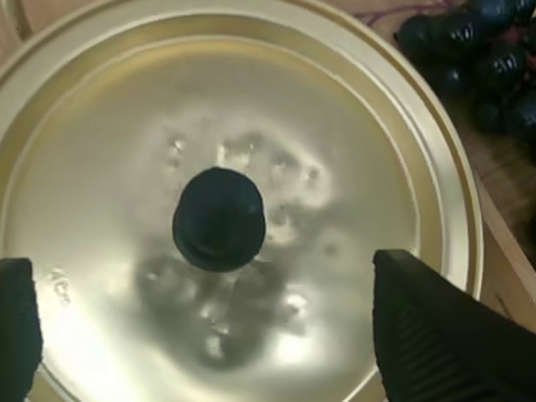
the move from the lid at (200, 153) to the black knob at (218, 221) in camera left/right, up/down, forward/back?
0.9 cm right, 1.8 cm down, 3.3 cm back.
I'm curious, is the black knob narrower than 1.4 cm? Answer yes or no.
No.
